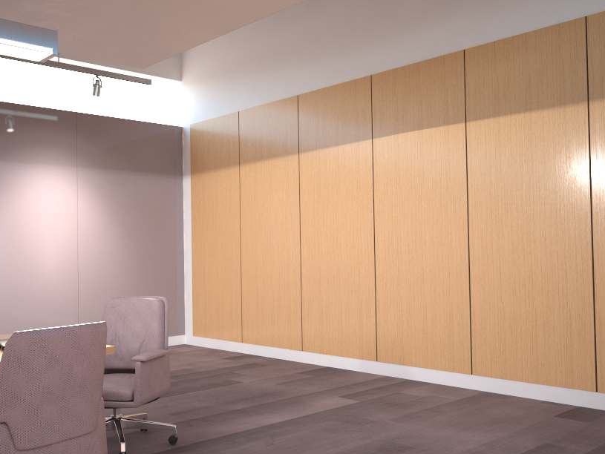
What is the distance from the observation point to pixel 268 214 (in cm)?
787

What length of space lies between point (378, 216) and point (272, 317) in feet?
6.48

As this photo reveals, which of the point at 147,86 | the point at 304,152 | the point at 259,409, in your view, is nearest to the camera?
the point at 259,409

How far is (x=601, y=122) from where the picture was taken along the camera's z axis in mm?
5079

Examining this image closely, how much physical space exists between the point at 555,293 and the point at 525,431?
4.28ft

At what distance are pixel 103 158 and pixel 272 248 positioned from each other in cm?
253

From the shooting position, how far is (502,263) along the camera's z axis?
5.65 m

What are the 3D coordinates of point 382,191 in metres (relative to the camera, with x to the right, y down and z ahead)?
(0.80, -0.36, 6.61)

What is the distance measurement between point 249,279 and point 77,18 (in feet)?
12.8

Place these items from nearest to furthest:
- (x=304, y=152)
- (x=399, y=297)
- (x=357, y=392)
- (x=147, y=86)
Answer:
(x=357, y=392)
(x=399, y=297)
(x=304, y=152)
(x=147, y=86)

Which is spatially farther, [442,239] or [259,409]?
[442,239]

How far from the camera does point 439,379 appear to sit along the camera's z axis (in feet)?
20.0

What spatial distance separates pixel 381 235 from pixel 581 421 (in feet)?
8.55

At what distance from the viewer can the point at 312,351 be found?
7.29 meters

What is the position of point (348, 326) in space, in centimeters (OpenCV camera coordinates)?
(48, 104, 691)

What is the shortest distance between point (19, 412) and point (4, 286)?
17.8ft

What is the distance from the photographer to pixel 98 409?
9.43ft

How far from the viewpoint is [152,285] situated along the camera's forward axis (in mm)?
8794

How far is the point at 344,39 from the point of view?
7.03 metres

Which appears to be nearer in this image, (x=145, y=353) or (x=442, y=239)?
(x=145, y=353)

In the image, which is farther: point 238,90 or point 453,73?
point 238,90

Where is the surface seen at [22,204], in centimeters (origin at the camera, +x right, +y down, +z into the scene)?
(-327, -26, 764)

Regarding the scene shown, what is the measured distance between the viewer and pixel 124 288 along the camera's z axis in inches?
335
